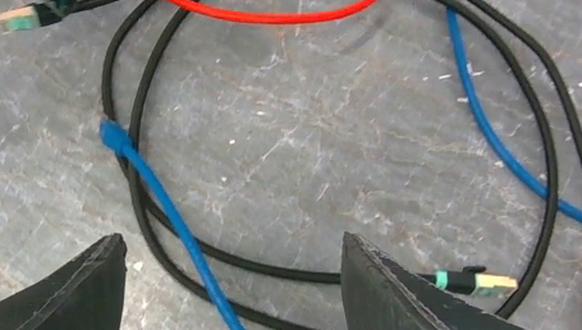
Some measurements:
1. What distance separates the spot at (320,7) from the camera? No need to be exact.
approximately 40 cm
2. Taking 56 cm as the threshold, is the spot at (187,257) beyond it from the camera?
no
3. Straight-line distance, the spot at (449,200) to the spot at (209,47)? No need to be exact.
approximately 19 cm
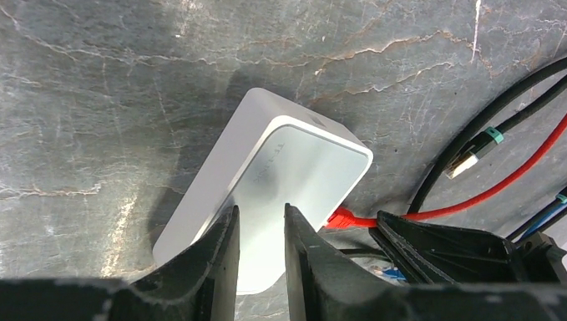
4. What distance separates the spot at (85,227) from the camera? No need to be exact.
approximately 15 cm
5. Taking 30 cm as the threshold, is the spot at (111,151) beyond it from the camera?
no
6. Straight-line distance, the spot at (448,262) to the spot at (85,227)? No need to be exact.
approximately 21 cm
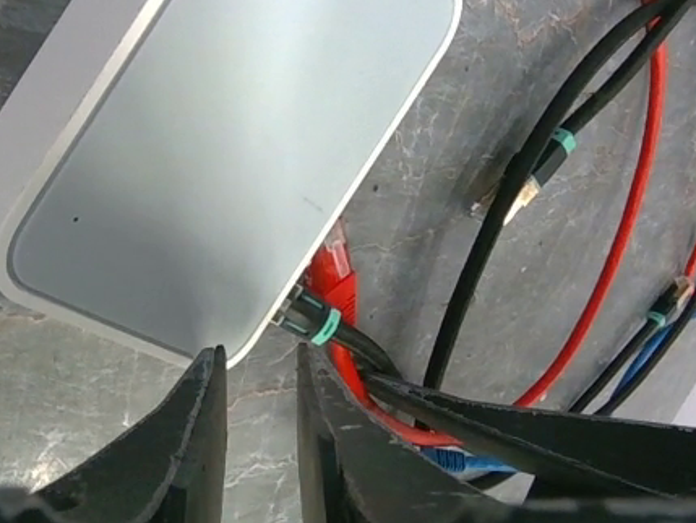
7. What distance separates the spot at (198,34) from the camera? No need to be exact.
approximately 11 cm
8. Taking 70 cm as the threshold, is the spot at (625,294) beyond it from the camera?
no
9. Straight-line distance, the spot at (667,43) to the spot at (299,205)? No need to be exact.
approximately 25 cm
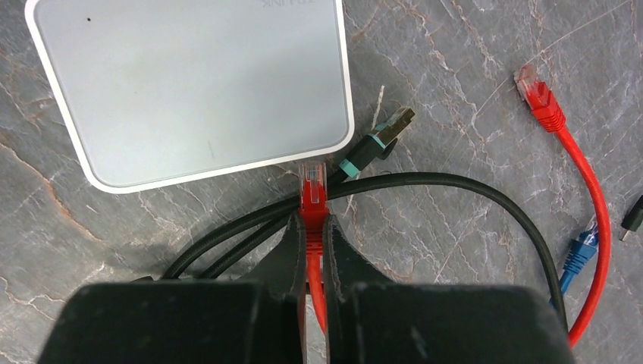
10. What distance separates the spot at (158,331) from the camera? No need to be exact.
approximately 3 cm
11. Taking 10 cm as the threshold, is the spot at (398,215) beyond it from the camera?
yes
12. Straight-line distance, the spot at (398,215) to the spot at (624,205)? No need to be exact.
approximately 18 cm
